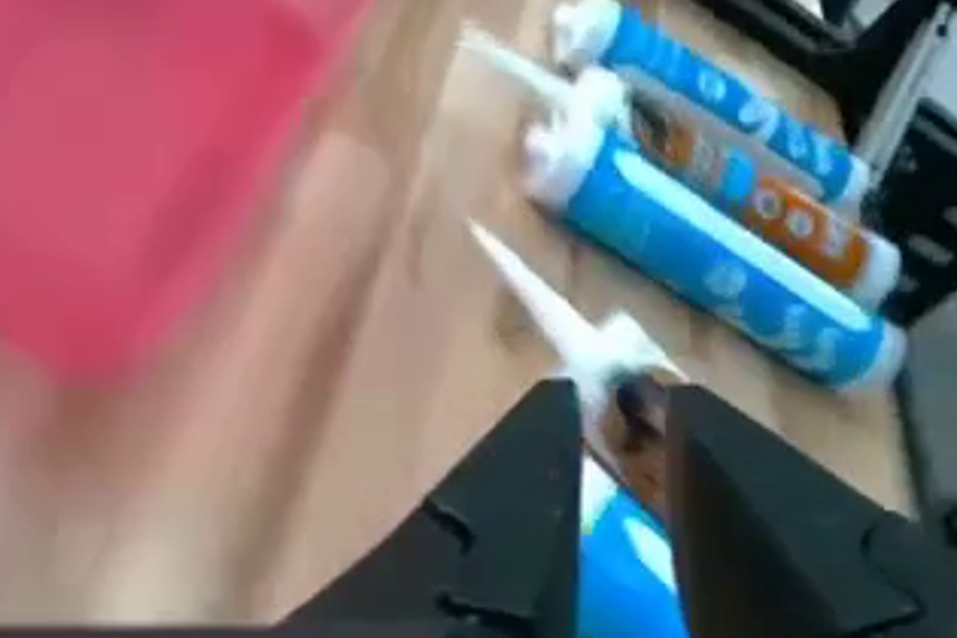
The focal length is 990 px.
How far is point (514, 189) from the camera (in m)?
0.501
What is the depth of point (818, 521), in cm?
7.2
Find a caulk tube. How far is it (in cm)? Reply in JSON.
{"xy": [609, 37], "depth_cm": 57.3}
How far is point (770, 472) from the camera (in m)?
0.082
